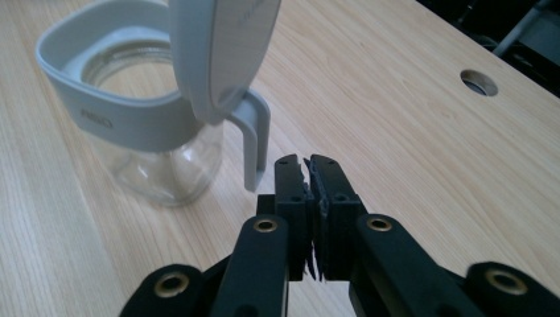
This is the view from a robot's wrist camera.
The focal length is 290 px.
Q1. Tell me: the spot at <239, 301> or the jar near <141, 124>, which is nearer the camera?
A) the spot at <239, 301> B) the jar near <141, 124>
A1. A) the spot at <239, 301>

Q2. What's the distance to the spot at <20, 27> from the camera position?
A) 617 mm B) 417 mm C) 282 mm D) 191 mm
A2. C) 282 mm

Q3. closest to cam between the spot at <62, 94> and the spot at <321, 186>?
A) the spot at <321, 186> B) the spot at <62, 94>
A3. A) the spot at <321, 186>

